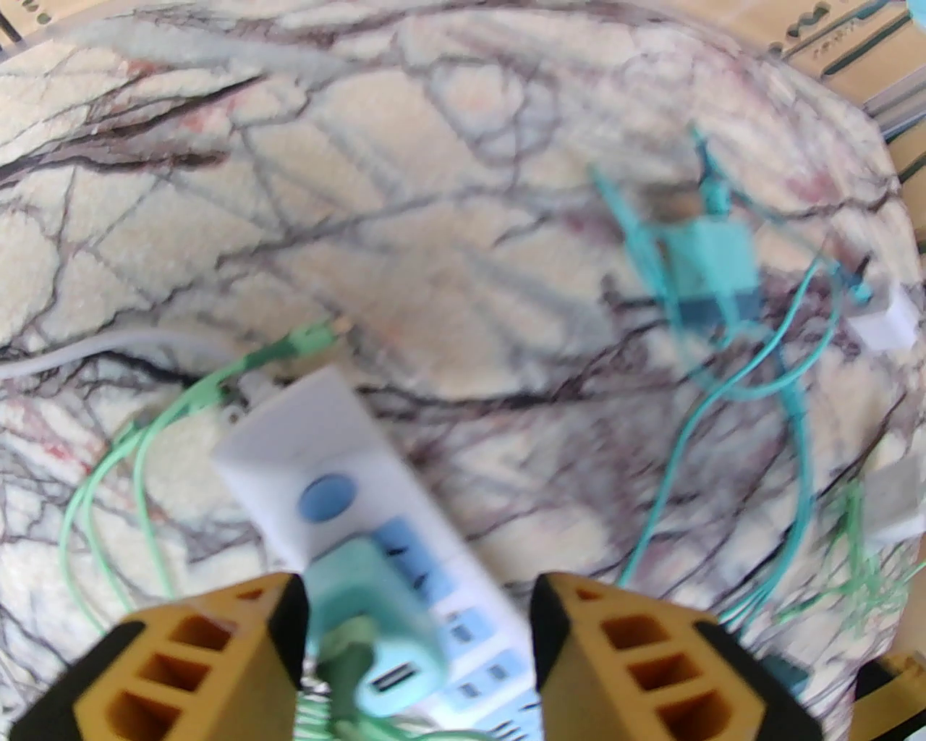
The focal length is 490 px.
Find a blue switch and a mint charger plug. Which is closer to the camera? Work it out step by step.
Blue switch: pixel (328, 498), depth ≈ 14.5 cm
Mint charger plug: pixel (371, 610), depth ≈ 11.7 cm
Comparison: 11.7 < 14.5
Closer to the camera: mint charger plug
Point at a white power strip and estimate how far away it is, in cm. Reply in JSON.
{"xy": [288, 443], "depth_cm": 14.5}
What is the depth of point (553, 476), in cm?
18.3
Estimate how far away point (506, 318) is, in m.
0.186
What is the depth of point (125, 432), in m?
0.164
